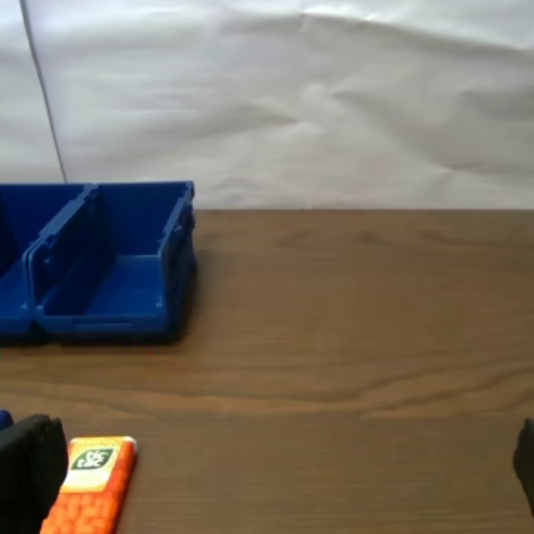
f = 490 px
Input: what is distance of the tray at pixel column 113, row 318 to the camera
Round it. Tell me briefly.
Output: 36 centimeters, roughly.
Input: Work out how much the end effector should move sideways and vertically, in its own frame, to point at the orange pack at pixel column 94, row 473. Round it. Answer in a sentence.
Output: You'd move 11 centimeters to the left and 15 centimeters down.
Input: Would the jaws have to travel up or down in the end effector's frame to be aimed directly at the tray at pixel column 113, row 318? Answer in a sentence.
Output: In the gripper's frame, pointing straight at the tray at pixel column 113, row 318 requires the gripper to move down.
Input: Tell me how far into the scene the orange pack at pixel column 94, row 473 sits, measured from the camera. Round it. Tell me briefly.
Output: 26 centimeters, roughly.
